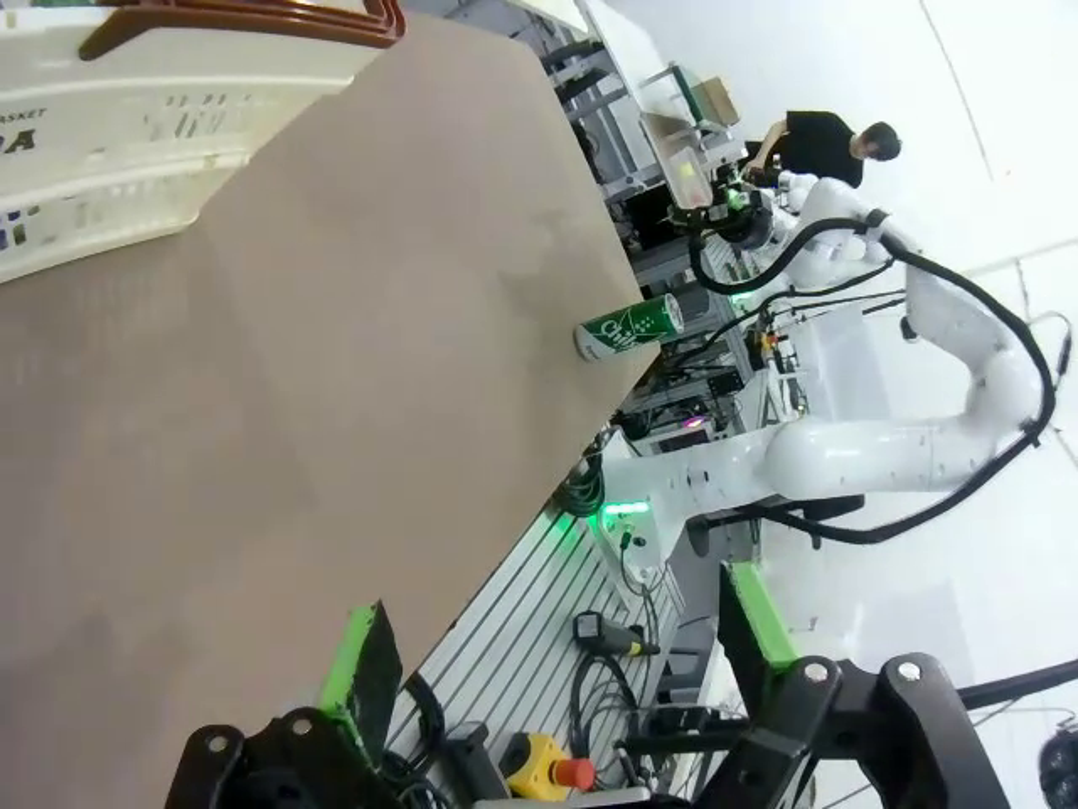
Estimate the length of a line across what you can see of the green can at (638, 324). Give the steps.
Actual size ~ 14.0 cm
Edges: (576, 345), (678, 311)
Size in pixels = sqrt((678 - 576)**2 + (345 - 311)**2) = 108 px
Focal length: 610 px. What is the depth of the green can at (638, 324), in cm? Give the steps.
Depth = focal length * actual size / size in pixels = 610 * 14.0 / 108 = 79.1 cm
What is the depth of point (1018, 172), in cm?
247.9
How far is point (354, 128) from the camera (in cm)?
50.6
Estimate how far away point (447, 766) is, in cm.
57.3
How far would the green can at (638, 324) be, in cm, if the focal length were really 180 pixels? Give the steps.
Depth = focal length * actual size / size in pixels = 180 * 14.0 / 108 = 23.3 cm
